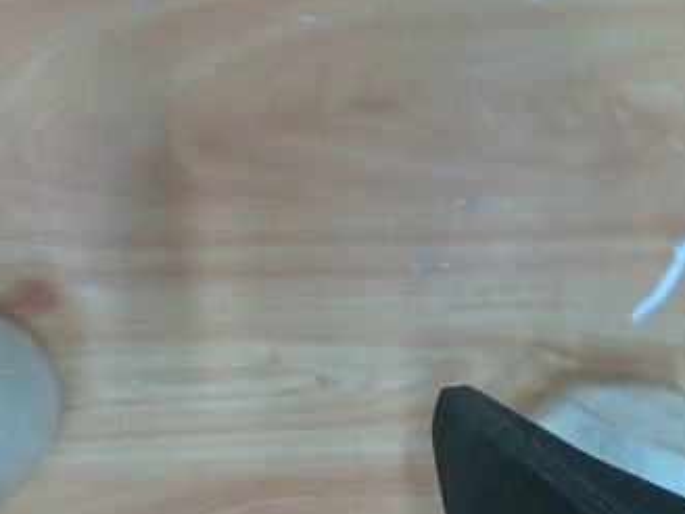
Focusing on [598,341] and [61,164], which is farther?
[598,341]

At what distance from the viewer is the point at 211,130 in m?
0.290

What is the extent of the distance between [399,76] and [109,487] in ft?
0.555

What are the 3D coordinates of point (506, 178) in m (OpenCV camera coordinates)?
(0.051, -0.025, 0.304)

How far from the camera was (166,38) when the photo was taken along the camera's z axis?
28.3cm

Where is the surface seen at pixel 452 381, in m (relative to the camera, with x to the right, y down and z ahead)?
(0.035, 0.042, 0.313)

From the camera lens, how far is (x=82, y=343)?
29.5 cm

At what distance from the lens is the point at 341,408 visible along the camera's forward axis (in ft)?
1.016

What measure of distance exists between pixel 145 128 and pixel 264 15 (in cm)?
5.2

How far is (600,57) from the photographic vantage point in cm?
30.2

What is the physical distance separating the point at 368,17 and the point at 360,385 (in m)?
0.120

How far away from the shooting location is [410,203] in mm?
302

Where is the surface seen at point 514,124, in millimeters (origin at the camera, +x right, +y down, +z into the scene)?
(53, -42, 302)

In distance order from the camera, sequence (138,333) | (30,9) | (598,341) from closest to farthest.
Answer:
(30,9), (138,333), (598,341)

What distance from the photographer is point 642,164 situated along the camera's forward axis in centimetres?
30.9

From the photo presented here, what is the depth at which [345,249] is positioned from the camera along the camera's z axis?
30.1 cm

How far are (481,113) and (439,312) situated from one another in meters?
0.066

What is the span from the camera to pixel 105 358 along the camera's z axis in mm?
297

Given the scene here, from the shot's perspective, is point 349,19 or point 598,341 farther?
point 598,341

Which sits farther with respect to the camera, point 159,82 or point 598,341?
point 598,341

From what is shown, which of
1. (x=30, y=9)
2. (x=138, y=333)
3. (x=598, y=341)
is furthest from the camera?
(x=598, y=341)

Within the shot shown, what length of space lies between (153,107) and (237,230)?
48mm

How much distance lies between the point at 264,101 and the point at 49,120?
70mm
